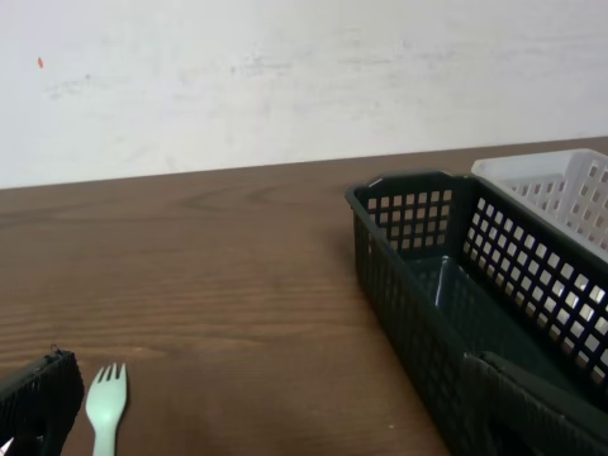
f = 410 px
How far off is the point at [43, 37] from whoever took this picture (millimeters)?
That's 480 mm.
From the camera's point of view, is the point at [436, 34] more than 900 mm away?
no
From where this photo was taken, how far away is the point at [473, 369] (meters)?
About 0.094 m from the camera.
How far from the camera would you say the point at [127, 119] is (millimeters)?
About 550 mm.
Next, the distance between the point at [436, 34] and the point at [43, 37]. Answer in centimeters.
Just about 51.3 cm.
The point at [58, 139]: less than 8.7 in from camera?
no
